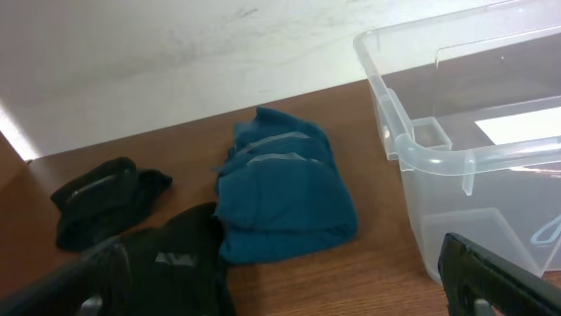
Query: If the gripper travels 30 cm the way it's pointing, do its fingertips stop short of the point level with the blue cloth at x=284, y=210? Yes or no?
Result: no
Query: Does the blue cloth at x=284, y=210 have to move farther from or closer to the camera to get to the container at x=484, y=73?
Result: farther
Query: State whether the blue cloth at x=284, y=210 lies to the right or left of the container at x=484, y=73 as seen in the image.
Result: left
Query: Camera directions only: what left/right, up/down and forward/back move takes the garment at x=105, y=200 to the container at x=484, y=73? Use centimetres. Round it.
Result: right: 48 cm; up: 16 cm; forward: 1 cm
